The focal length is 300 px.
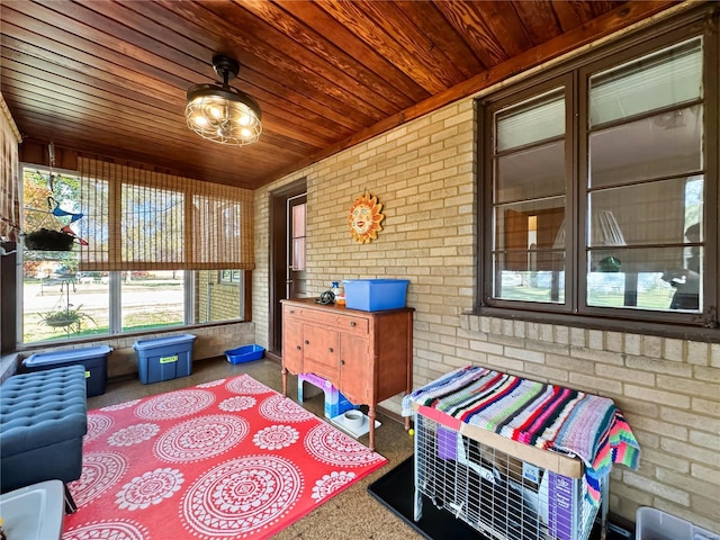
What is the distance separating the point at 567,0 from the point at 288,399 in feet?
11.7

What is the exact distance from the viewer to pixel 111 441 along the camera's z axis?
233 cm

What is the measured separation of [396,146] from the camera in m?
2.66

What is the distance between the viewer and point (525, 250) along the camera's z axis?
2.04 m

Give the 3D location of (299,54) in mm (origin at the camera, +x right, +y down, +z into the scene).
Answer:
(-381, -1365, 1899)

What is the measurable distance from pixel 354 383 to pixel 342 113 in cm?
228

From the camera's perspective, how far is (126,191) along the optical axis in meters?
3.66

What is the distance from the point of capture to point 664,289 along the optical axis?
5.06 ft

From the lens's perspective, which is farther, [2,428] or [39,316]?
[39,316]

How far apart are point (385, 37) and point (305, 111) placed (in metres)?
1.06

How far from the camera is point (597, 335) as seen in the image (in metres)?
1.57

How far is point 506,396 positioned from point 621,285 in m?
0.89

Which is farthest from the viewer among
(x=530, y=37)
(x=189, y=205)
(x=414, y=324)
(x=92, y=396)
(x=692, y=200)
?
(x=189, y=205)

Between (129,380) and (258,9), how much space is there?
4066 mm

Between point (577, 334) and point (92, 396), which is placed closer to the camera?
point (577, 334)

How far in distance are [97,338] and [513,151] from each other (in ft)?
15.6

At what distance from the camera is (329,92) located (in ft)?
7.63

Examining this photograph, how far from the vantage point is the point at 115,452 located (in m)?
2.20

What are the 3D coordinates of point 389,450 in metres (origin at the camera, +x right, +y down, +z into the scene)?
(0.22, 1.35, 2.25)

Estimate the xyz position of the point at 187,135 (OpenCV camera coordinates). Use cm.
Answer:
(-175, -136, 304)

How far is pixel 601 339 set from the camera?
156 cm

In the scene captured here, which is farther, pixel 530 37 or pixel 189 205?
pixel 189 205

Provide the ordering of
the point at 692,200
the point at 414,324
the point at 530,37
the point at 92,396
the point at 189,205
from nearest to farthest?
the point at 692,200, the point at 530,37, the point at 414,324, the point at 92,396, the point at 189,205
